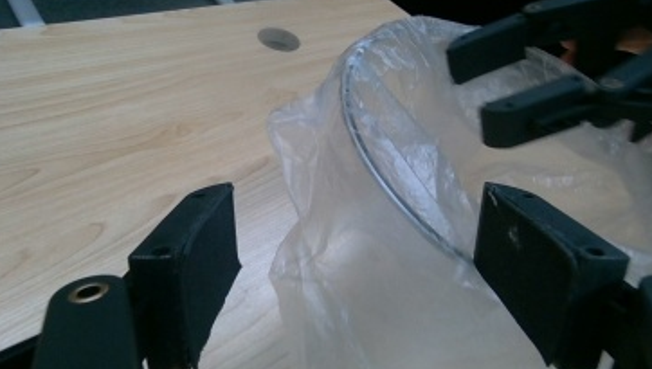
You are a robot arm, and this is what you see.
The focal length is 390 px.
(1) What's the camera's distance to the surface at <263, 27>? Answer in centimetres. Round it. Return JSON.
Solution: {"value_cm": 47}
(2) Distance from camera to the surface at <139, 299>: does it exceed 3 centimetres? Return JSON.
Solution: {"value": true}
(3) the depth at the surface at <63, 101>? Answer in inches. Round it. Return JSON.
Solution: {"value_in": 12}
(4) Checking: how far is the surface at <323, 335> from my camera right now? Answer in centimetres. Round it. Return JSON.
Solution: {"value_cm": 24}
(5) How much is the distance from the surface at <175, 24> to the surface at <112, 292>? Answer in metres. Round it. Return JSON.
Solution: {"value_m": 0.42}
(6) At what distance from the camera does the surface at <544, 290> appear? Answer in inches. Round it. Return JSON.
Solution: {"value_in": 3}
